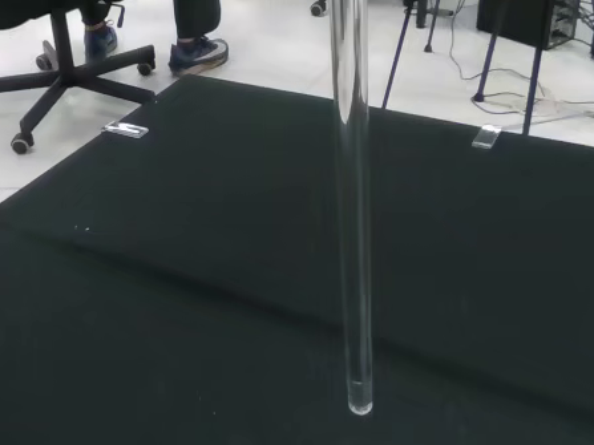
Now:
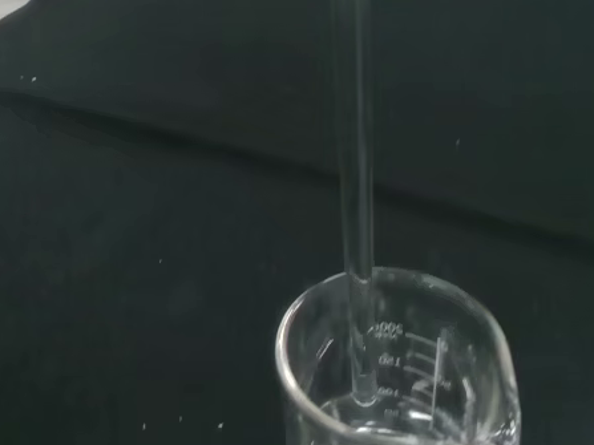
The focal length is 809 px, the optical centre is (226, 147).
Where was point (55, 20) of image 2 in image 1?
[100, 170]
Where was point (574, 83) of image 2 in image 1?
[561, 251]
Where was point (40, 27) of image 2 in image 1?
[88, 176]
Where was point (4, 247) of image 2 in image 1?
[75, 396]
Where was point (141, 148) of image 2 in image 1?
[187, 301]
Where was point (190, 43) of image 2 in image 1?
[223, 197]
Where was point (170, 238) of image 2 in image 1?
[220, 391]
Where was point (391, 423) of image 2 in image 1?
out of view
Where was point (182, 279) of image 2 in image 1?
[234, 431]
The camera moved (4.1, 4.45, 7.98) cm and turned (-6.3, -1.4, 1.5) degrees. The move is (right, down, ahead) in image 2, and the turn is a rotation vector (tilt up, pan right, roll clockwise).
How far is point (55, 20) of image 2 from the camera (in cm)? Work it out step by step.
Match in image 1: (100, 170)
Lens distortion: small
Without the rotation = (100, 170) rotated by (6.3, 1.4, -1.5) degrees = (119, 84)
Disparity in x = 119 − 55 = 64 px
Pixels from centre = 119 − 226 = -107 px
Depth = (focal length × move right − pixels from centre × move ahead) / disparity = (809 × 4.1 − (-107) × 7.98) / 64 = (3316.9 − (-853.86)) / 64 = 4170.76 / 64 = 65.2 cm
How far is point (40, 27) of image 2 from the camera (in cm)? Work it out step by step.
Match in image 1: (88, 176)
Lens distortion: small
Without the rotation = (88, 176) rotated by (6.3, 1.4, -1.5) degrees = (108, 90)
Disparity in x = 108 − 40 = 68 px
Pixels from centre = 108 − 226 = -118 px
Depth = (focal length × move right − pixels from centre × move ahead) / disparity = (809 × 4.1 − (-118) × 7.98) / 68 = (3316.9 − (-941.64)) / 68 = 4258.54 / 68 = 62.6 cm
